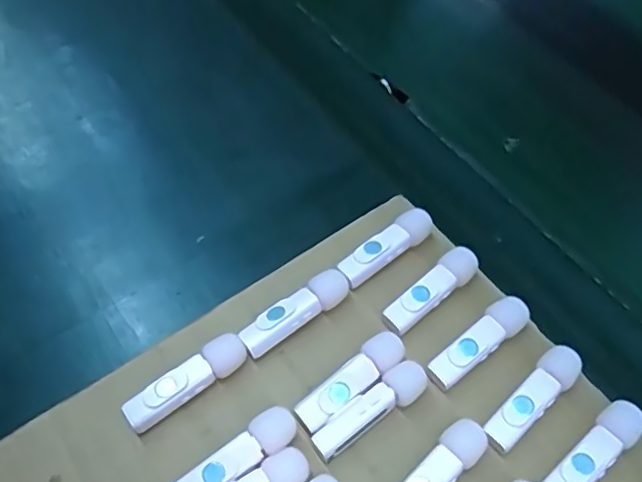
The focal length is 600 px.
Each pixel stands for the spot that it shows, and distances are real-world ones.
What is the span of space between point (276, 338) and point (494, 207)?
0.612ft

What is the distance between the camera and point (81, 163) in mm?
418

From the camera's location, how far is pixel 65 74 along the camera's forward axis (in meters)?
0.458

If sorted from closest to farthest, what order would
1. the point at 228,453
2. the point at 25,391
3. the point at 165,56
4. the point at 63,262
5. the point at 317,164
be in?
the point at 228,453 → the point at 25,391 → the point at 63,262 → the point at 317,164 → the point at 165,56

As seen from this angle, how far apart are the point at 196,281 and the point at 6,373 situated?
0.380 ft

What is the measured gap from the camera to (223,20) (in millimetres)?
494

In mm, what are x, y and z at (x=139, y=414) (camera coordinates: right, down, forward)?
(-88, 84, 290)

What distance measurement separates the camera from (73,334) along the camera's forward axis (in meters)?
0.349

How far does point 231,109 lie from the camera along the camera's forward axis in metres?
0.440

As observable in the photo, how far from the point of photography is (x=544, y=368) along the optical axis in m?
0.306

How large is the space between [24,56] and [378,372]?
0.373 metres

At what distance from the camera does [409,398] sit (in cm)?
30.2

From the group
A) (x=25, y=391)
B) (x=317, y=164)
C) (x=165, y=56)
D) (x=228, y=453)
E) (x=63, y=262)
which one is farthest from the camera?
(x=165, y=56)

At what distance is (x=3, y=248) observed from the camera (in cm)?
37.7

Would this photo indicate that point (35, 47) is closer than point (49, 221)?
No

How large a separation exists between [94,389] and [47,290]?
8.6cm

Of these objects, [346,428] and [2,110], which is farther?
[2,110]

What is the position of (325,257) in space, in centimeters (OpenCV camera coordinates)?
(0.3, 1.0, 35.3)

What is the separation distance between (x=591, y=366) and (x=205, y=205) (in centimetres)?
25.8

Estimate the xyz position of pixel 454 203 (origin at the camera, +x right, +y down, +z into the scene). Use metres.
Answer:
(0.090, -0.025, 0.404)

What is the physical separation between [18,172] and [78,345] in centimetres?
14.5

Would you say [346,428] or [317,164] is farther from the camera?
[317,164]

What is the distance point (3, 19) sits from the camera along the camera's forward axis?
1.613 feet
